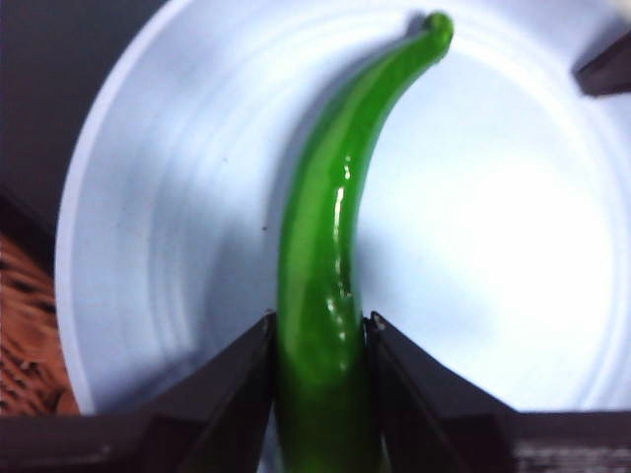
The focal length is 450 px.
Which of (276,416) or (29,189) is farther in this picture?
(29,189)

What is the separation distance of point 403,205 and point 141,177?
102mm

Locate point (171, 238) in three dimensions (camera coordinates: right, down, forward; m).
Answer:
(-0.054, 0.001, 0.158)

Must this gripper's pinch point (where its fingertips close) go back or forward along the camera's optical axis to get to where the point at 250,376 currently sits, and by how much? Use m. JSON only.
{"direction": "back", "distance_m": 0.018}

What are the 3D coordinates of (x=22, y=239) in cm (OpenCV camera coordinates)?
(-10.9, 0.1, 16.3)

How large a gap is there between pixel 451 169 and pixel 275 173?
7.5 cm

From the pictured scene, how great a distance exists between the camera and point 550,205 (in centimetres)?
19.2

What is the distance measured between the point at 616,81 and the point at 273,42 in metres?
0.129

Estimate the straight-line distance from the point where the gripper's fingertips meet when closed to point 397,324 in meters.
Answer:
0.060

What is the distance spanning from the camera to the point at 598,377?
19.0 centimetres

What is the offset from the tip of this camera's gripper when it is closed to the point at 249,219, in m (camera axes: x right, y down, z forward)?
(-0.028, -0.034, 0.040)

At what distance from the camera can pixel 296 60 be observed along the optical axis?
170 mm

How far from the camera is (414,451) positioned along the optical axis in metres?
0.106

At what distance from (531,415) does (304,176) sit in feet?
0.301

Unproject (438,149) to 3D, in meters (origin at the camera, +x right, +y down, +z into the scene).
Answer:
(0.049, -0.037, 0.190)

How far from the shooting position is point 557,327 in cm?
19.1

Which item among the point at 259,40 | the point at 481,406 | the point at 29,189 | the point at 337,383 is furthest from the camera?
the point at 29,189

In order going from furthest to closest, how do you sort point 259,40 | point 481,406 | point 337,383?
point 259,40 → point 337,383 → point 481,406

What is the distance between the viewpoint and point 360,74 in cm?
15.6

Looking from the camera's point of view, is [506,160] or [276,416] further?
[506,160]

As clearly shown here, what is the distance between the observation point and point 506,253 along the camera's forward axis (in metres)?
0.191

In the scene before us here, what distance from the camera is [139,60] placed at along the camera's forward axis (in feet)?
0.438

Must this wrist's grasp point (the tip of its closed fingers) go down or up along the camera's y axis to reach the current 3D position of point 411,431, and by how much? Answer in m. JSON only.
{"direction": "down", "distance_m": 0.019}

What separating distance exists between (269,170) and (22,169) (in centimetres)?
10.1

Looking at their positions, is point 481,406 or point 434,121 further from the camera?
point 434,121

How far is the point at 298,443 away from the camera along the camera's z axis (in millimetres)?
129

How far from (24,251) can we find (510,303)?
0.189 metres
